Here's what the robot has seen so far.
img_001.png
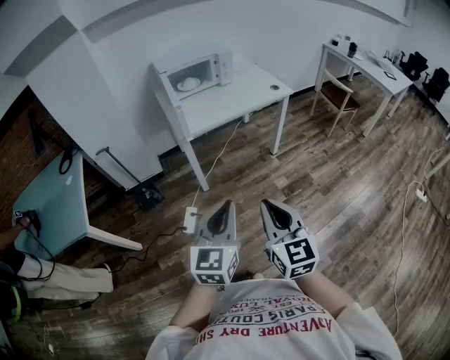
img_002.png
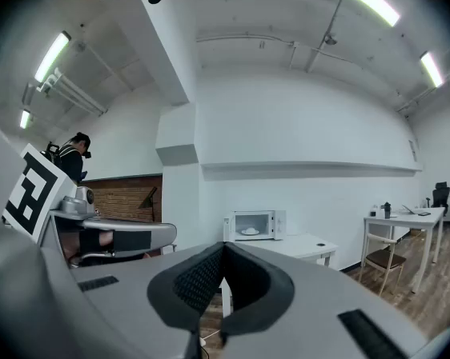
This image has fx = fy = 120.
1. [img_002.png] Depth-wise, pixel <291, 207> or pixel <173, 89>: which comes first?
pixel <173, 89>
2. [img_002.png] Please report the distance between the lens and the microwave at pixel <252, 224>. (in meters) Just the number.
1.016
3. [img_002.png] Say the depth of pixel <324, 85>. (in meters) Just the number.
1.248
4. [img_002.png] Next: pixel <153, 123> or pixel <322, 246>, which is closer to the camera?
pixel <322, 246>
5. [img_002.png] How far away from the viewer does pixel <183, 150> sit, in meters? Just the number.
1.060
